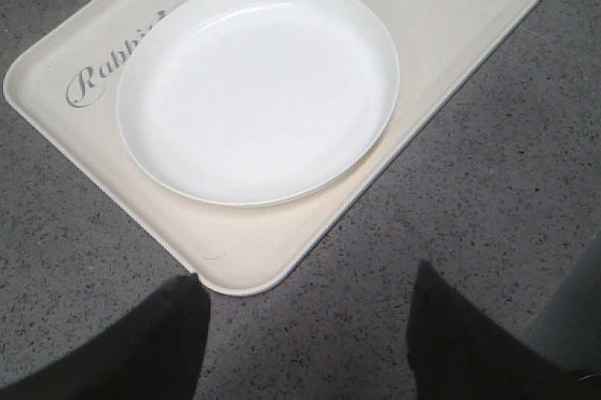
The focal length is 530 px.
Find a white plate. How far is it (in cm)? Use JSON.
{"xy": [260, 90], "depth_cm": 36.2}
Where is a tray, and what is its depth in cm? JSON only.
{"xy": [448, 11], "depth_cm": 37.7}
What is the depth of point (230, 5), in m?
0.392
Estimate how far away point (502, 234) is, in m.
0.297
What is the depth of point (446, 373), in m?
0.099
